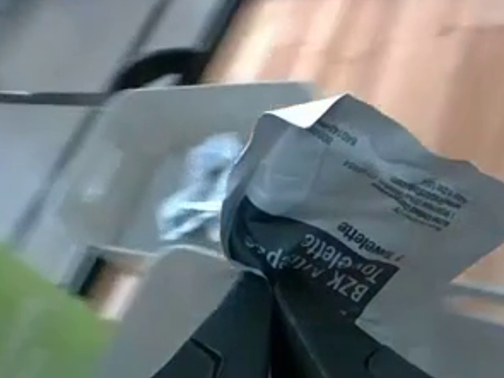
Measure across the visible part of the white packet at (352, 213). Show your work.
Physical span ~ 4.9 cm
Edges: (244, 152), (458, 273)
Span in the image = sqrt((458 - 244)**2 + (273 - 152)**2) = 246 px
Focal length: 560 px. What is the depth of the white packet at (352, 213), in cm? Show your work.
Distance = focal length * physical span / span in the image = 560 * 4.9 / 246 = 11.2 cm
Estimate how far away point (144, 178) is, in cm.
50.3
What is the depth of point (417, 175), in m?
0.10
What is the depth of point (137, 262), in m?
0.41
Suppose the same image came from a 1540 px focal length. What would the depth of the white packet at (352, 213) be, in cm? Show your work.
Distance = focal length * physical span / span in the image = 1540 * 4.9 / 246 = 30.7 cm
